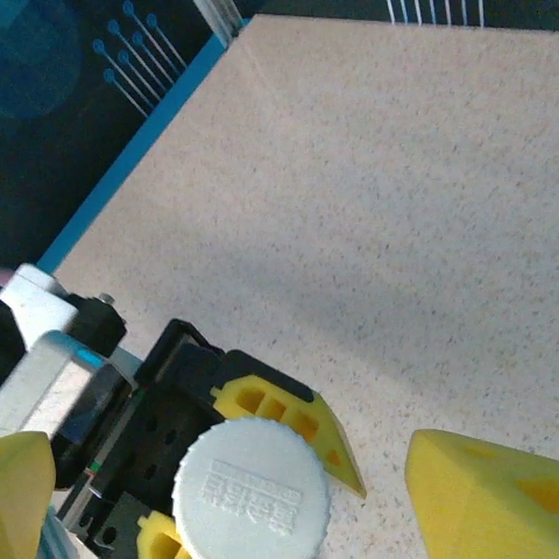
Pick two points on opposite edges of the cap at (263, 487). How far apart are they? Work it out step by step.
Actual span: about 4.0 cm
Endpoints: (174, 487), (328, 487)
Span in pixels = 328 - 174 = 154 px
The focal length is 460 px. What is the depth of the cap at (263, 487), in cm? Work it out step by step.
Depth = focal length * actual span / span in pixels = 460 * 4.0 / 154 = 11.9 cm
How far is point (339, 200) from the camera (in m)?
0.49
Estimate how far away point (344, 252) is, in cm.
45.6
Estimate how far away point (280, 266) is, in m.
0.49
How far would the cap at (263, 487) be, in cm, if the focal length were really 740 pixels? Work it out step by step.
Depth = focal length * actual span / span in pixels = 740 * 4.0 / 154 = 19.2 cm
